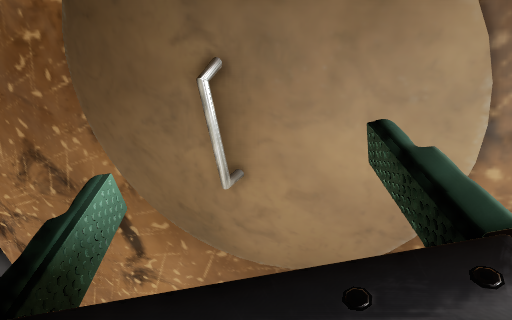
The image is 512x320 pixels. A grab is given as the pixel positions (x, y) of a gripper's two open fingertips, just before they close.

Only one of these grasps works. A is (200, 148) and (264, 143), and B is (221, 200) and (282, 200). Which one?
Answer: A

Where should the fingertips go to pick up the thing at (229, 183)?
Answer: [[205, 125], [248, 121]]

